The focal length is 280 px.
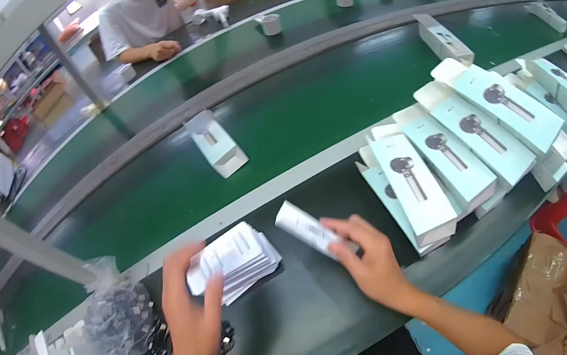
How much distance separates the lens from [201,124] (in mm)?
595

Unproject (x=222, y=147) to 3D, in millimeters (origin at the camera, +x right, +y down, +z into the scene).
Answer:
(-119, -59, 536)

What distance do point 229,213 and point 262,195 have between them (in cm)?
7.0

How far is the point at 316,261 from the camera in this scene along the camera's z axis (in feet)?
1.445

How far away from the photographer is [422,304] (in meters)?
0.289

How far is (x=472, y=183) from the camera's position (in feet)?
1.051

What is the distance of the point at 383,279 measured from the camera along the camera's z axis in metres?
0.303

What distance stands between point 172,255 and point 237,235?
0.479 ft

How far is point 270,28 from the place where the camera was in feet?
2.727

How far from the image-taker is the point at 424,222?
31.2cm

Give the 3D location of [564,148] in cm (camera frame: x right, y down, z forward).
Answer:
(49.7, -7.4, 31.8)

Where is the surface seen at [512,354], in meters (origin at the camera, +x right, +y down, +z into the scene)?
(0.297, 0.226, 0.222)

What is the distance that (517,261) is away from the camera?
815 mm

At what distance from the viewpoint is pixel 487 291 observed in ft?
2.915

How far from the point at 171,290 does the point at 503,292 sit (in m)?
1.137
